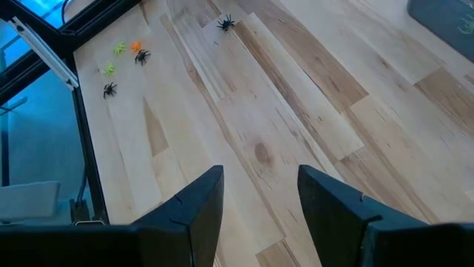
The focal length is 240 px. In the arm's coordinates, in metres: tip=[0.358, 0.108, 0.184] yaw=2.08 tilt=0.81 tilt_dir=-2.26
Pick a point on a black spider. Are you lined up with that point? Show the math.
Black spider: pixel (224, 24)
Going straight down, the gripper lands at: (311, 206)
Offset right in the picture ≈ -0.114 m
Offset up in the picture ≈ 0.305 m
Picture right, in the arm's axes = (cos(yaw), sin(yaw)) = (cos(2.08), sin(2.08)) = (-0.487, 0.873)
Picture up, in the arm's axes = (-sin(yaw), cos(yaw)) = (-0.873, -0.487)
Move = offset right × picture right + offset up × picture up = -0.114 × (-0.487, 0.873) + 0.305 × (-0.873, -0.487) = (-0.211, -0.248) m
Target = tip + move = (0.358, 0.108) + (-0.211, -0.248) = (0.147, -0.140) m
Distance to move = √((-0.211)² + (-0.248)²) = 0.326 m
Lined up (within 0.02 m)? 0.326 ≥ 0.02, so no
